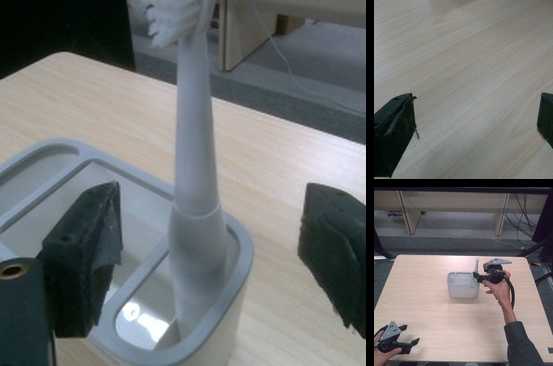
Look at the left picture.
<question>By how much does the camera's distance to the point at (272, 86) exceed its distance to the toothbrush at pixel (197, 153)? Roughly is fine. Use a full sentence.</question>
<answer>In this image, the point at (272, 86) is behind the toothbrush at pixel (197, 153) by roughly 1581 millimeters.</answer>
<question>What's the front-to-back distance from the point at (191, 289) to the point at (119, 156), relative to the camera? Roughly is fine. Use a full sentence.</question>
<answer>The depth of the point at (119, 156) minus the depth of the point at (191, 289) comes out to 232 millimeters.</answer>
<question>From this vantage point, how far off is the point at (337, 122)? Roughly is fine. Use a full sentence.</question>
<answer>Relative to the camera, the point at (337, 122) sits at a depth of 1451 millimeters.</answer>
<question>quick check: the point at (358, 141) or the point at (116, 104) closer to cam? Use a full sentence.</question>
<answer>Looking at the point at (358, 141) and the point at (116, 104), what sits nearer the lens is the point at (116, 104).</answer>
